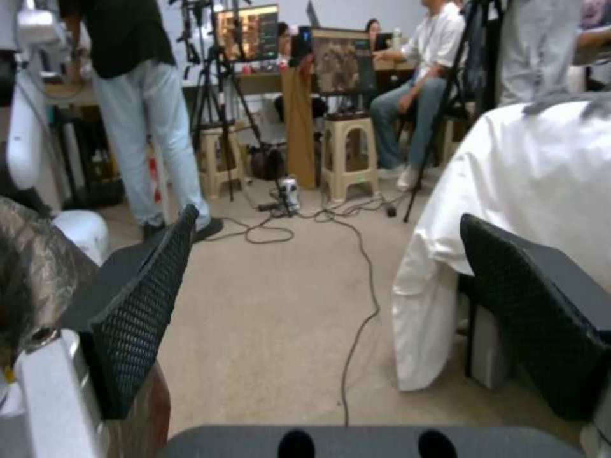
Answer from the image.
<question>For point [188, 149] and point [338, 208], whose distance to the camera is larger?</question>
<answer>Point [338, 208].</answer>
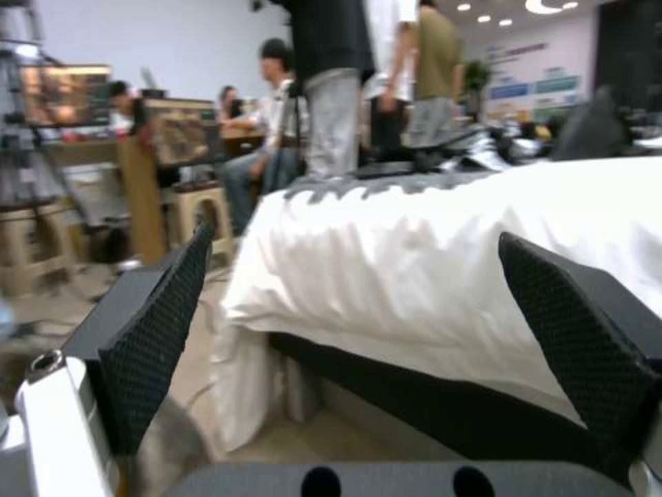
<question>For point [392, 426] and point [160, 157], whose distance to the camera is larger?</question>
<answer>Point [160, 157].</answer>
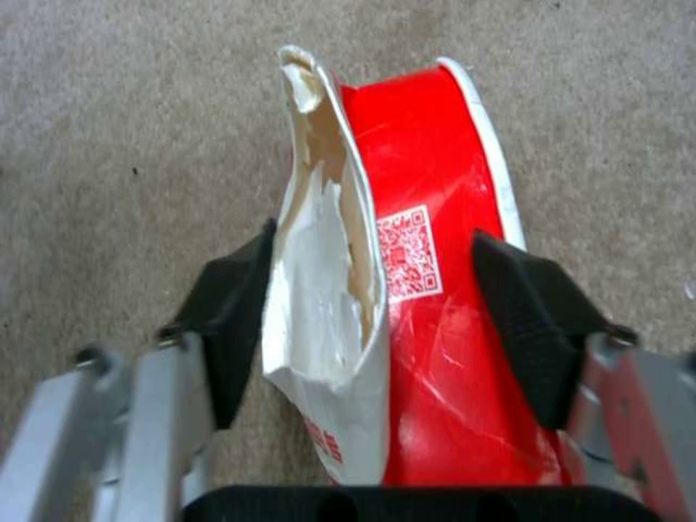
<question>For point [61, 117] and point [602, 201], whose distance to the camera is larger?</question>
<answer>Point [61, 117].</answer>
